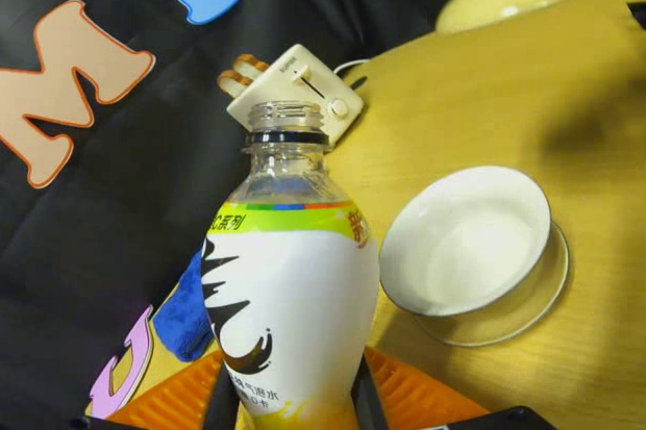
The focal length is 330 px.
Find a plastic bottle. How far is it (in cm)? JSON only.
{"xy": [291, 245], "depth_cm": 9.0}
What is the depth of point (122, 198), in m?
0.629
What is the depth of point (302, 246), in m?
0.090
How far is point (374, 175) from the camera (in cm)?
36.2
